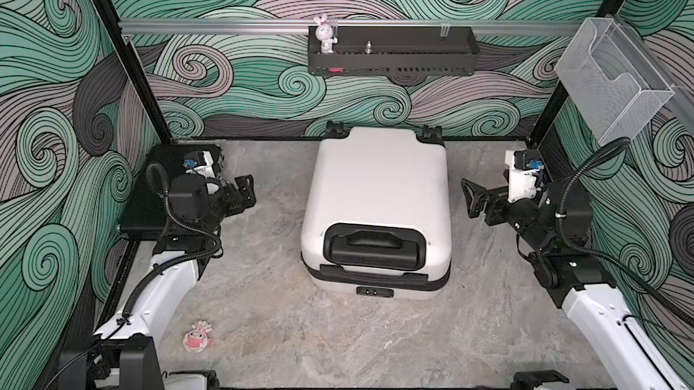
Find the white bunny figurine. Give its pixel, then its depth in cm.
(324, 31), 89.4 cm
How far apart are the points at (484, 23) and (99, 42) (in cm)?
94.6
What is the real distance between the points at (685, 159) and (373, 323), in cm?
70.5
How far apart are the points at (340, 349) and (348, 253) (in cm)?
23.4
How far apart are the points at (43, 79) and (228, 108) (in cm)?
47.0
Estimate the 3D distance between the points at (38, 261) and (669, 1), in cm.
135.0
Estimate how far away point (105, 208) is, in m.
0.956
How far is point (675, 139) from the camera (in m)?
0.772
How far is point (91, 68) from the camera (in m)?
0.902
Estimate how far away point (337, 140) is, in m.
0.947
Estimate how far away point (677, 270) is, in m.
0.770
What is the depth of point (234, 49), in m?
1.041
